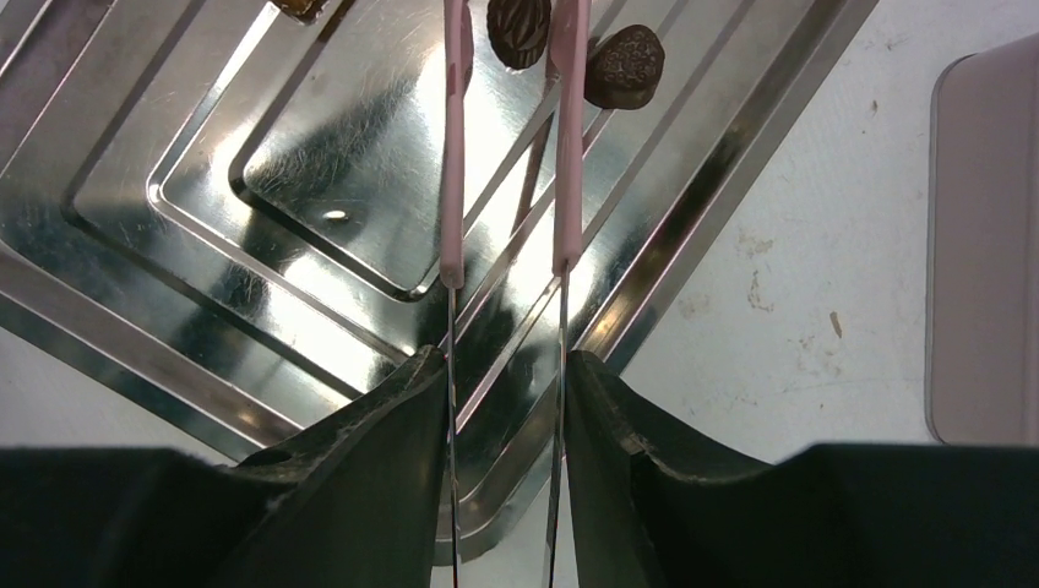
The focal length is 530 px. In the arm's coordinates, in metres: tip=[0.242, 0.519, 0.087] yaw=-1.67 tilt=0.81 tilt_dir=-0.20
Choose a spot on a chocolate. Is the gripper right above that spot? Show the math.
Chocolate: at (625, 64)
Where the gripper would land: (489, 326)
Offset right in the picture ~ 0.050 m
Offset up in the picture ~ 0.101 m
Picture right, in the arm's axes = (cos(yaw), sin(yaw)) = (cos(-1.67), sin(-1.67)) = (-0.099, -0.995)
Picture up, in the arm's axes = (-sin(yaw), cos(yaw)) = (0.995, -0.099)
Move = offset right * picture right + offset up * picture up = 0.050 * (-0.099, -0.995) + 0.101 * (0.995, -0.099) = (0.096, -0.060) m
New position = tip + move = (0.242, 0.519) + (0.096, -0.060) = (0.338, 0.459) m
Length of the move = sqrt(0.096**2 + (-0.060)**2) = 0.113 m
Lined up (within 0.02 m)? 0.113 >= 0.02, so no
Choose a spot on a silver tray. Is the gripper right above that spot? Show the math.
Silver tray: at (222, 137)
Where the gripper would land: (489, 326)
Offset right in the picture ~ -0.104 m
Offset up in the picture ~ 0.074 m
Picture right, in the arm's axes = (cos(yaw), sin(yaw)) = (cos(-1.67), sin(-1.67)) = (-0.099, -0.995)
Picture up, in the arm's axes = (-sin(yaw), cos(yaw)) = (0.995, -0.099)
Move = offset right * picture right + offset up * picture up = -0.104 * (-0.099, -0.995) + 0.074 * (0.995, -0.099) = (0.084, 0.096) m
New position = tip + move = (0.242, 0.519) + (0.084, 0.096) = (0.326, 0.615) m
Length of the move = sqrt(0.084**2 + 0.096**2) = 0.128 m
Lined up (within 0.02 m)? 0.128 >= 0.02, so no
